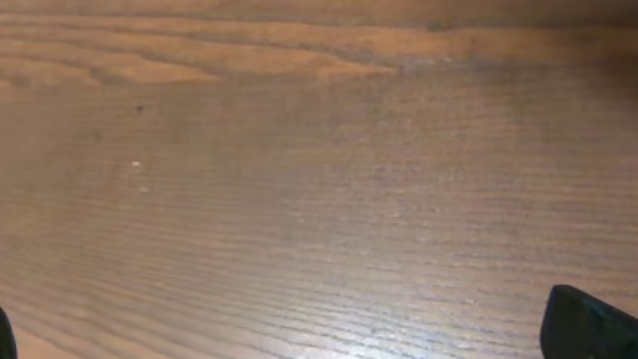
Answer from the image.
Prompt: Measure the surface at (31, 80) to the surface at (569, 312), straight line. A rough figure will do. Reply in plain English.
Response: About 38 centimetres apart.

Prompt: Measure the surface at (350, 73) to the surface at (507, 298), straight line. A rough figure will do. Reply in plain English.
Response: About 13 centimetres apart.

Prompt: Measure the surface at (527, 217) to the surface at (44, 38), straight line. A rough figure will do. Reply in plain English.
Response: About 33 centimetres apart.

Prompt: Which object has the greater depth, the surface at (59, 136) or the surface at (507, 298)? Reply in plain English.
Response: Probably the surface at (59, 136).

